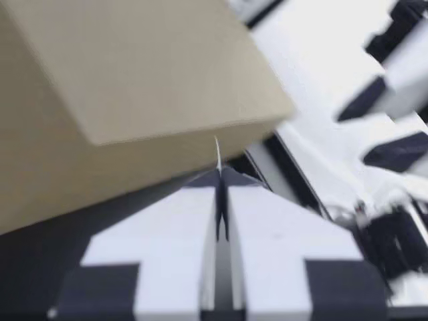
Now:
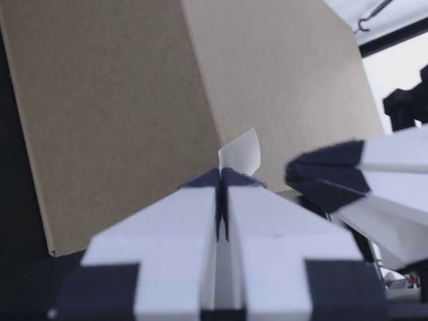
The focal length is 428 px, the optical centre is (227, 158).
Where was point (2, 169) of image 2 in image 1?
out of view
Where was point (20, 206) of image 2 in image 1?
out of view
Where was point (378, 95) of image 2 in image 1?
[281, 56]
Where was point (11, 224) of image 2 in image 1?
out of view
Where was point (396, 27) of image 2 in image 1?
out of view
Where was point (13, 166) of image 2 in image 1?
out of view
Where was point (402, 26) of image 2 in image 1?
out of view
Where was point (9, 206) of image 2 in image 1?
out of view
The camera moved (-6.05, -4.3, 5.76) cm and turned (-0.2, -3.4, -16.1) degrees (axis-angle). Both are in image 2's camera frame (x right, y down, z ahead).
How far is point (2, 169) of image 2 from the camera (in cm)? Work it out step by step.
In image 1: out of view, so can't triangulate
Depth by eye ≈ 21.9 cm
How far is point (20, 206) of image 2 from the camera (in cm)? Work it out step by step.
In image 1: out of view, so can't triangulate
Depth by eye ≈ 22.1 cm
